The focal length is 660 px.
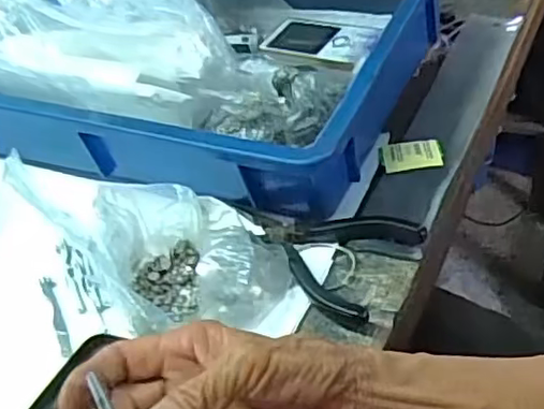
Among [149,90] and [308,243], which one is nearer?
[308,243]

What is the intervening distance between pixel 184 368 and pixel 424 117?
12.86 inches

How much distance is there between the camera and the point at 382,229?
1.435 ft

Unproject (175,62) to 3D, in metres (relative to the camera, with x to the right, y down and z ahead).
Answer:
(-0.077, -0.114, 0.560)

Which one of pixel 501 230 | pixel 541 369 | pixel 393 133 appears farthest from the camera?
pixel 501 230

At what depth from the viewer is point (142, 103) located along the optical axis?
0.543 meters

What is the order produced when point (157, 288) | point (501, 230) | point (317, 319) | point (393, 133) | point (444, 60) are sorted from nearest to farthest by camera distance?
point (317, 319) → point (157, 288) → point (393, 133) → point (444, 60) → point (501, 230)

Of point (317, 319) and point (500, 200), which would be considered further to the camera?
point (500, 200)

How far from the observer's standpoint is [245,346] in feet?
0.927

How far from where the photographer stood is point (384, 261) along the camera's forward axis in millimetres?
436

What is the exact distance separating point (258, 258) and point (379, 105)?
187 mm

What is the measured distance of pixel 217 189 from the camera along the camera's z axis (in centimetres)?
51.5

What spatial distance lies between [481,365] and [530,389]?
0.084 feet

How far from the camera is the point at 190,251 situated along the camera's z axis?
1.530 ft

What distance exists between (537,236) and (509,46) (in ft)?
2.738

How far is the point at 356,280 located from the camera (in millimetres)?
428

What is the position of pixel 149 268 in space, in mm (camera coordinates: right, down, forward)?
(-84, 46, 466)

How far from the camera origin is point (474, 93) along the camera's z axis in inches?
22.46

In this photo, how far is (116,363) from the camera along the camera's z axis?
301 mm

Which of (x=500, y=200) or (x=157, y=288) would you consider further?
(x=500, y=200)

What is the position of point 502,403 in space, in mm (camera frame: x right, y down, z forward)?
(110, 95, 302)

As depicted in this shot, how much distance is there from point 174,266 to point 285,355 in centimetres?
19.5

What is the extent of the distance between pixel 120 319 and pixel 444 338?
223 millimetres
